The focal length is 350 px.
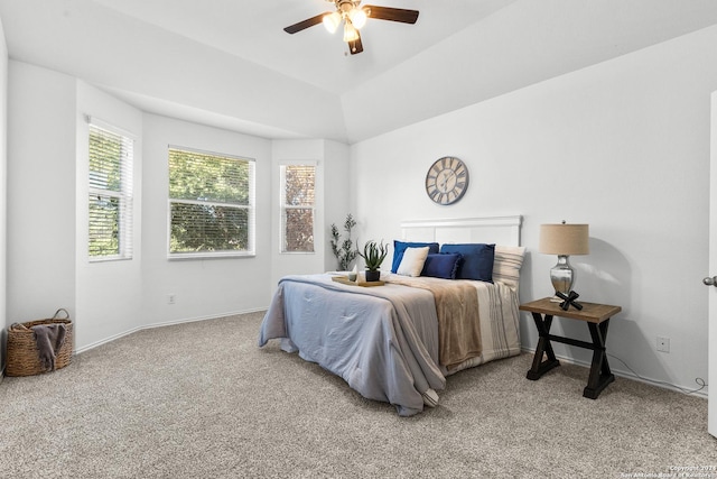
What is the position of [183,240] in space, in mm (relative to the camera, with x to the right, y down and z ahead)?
(-2348, 15, 4660)

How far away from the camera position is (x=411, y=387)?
86.6 inches

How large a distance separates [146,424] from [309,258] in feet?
11.3

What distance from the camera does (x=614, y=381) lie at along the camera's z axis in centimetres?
273

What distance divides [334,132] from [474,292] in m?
3.35

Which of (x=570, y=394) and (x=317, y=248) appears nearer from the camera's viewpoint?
(x=570, y=394)

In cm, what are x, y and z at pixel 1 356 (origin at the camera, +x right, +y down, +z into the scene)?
(-289, 94, 282)

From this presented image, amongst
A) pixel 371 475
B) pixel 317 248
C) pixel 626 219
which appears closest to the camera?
pixel 371 475

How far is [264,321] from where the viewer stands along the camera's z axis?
351 cm

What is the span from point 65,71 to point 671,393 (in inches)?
225

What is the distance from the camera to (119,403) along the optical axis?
7.71ft

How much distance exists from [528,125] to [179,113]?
4.03 m

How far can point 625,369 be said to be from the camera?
9.28 ft

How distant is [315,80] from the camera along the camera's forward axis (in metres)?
4.21

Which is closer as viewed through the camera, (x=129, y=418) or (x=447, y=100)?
(x=129, y=418)

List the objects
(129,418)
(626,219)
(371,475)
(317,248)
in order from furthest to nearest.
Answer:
1. (317,248)
2. (626,219)
3. (129,418)
4. (371,475)

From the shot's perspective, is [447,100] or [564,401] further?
[447,100]

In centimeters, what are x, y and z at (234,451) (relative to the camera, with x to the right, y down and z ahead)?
(-64, 110, 181)

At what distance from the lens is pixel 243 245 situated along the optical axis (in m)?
5.23

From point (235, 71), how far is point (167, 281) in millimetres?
2723

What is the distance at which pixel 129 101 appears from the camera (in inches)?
154

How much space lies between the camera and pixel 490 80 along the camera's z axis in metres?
3.57

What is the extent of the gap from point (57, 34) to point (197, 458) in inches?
138
